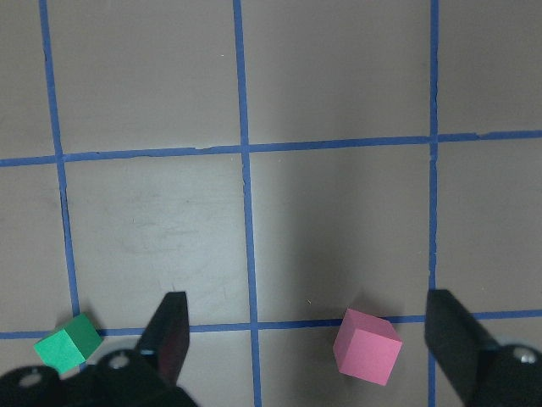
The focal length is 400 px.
<question>Is the pink cube near column 367, row 345 the wrong answer to 'which is more to the right in this image, the pink cube near column 367, row 345 or the green cube near column 72, row 342?'
a) yes
b) no</question>
<answer>b)</answer>
<question>Would the green cube near column 72, row 342 be cut away before the middle if you cropped the photo bit by bit from its right side?
a) no
b) yes</question>
<answer>a)</answer>
<question>If someone crossed the pink cube near column 367, row 345 over to the gripper's opposite side, would it move left or right as seen by the camera?
a) left
b) right</question>
<answer>a)</answer>
